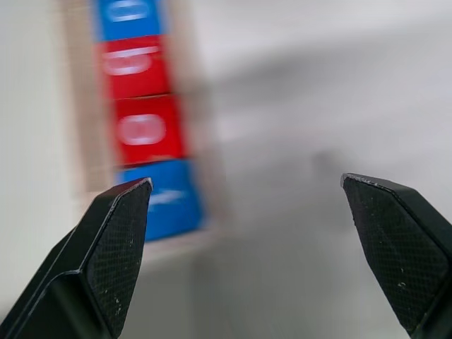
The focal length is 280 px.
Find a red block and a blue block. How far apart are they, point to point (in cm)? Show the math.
Red block: at (148, 125), depth ≈ 12.9 cm
Blue block: at (121, 19), depth ≈ 13.4 cm
Offset in the image plane ≈ 5.4 cm
Depth offset = 13.4 − 12.9 = 0.5 cm
Distance = √(offset in the image plane² + depth offset²) = √(5.4² + 0.5²) = 5.4 cm
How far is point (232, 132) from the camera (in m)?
0.151
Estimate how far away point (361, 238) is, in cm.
9.3
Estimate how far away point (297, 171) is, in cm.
15.1
